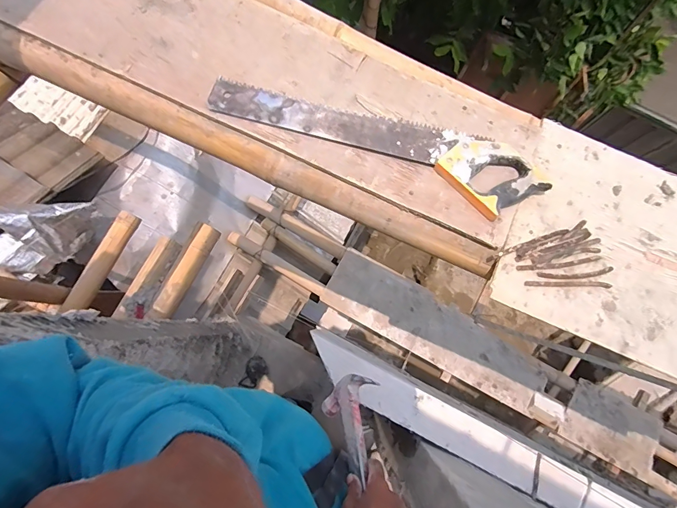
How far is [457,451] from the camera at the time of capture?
2.339 feet

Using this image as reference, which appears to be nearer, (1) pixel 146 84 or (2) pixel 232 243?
(1) pixel 146 84

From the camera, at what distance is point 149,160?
2154 millimetres

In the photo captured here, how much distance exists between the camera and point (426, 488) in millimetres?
606

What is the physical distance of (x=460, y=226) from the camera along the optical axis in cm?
56.4

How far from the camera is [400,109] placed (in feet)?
2.029

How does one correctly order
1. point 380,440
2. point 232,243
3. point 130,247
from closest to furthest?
point 380,440 < point 130,247 < point 232,243

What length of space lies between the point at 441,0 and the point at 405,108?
7.664 feet

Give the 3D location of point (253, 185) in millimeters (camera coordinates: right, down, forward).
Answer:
(-564, -454, 2533)

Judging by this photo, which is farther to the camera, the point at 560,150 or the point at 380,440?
the point at 380,440

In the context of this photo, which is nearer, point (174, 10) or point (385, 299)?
point (174, 10)

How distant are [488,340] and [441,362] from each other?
325 millimetres

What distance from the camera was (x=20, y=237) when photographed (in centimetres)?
162.1

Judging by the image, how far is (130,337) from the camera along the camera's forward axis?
61.6cm

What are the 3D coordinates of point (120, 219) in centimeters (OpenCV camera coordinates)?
(-90.3, -14.5, 159.0)

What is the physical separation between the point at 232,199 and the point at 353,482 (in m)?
2.201

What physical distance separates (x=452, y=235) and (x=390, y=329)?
1881 millimetres

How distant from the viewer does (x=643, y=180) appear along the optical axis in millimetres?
617

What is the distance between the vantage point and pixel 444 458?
650mm

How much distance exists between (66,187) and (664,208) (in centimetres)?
218.3

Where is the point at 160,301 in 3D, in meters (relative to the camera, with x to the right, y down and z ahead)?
(-0.703, 0.187, 1.516)

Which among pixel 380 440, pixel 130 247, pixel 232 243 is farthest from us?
pixel 232 243

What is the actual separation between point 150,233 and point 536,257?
2.032 meters
